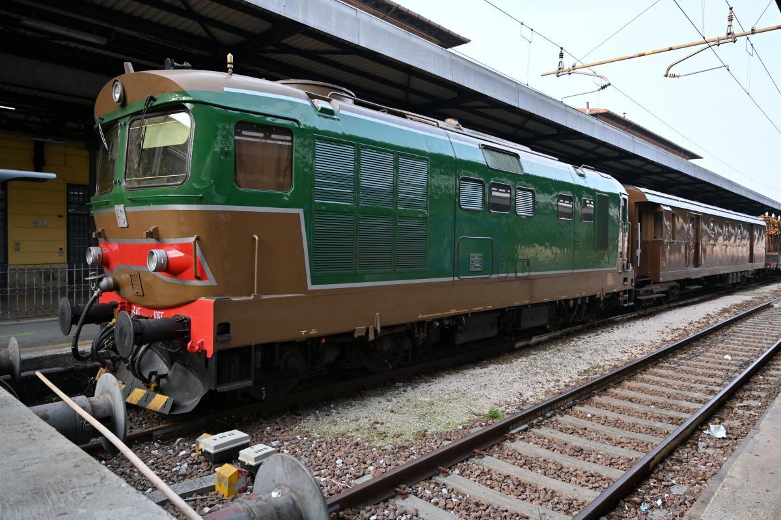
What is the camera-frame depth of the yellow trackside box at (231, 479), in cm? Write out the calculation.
Edge pixels: (228, 463), (228, 498)
True span across the line of sight ≈ 26.6 cm
Apparent span = 498 - 463 = 35 px
Focal length ≈ 510 px
Distance from the camera = focal length * true span / apparent span = 510 * 26.6 / 35 = 387.6 cm
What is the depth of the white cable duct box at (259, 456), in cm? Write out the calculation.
Edge pixels: (242, 467), (266, 445)
True span across the line of sight ≈ 26.2 cm
Apparent span = sqrt((266 - 242)^2 + (467 - 445)^2) = 33 px
Distance from the camera = focal length * true span / apparent span = 510 * 26.2 / 33 = 404.9 cm
